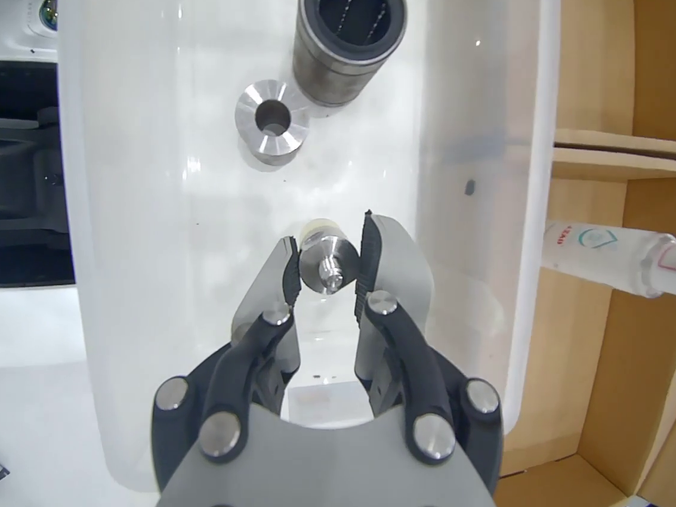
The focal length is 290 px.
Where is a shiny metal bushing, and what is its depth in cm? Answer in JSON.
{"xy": [351, 12], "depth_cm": 15.0}
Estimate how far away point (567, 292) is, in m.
0.254
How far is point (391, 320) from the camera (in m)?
0.085
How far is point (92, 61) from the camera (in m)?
0.102
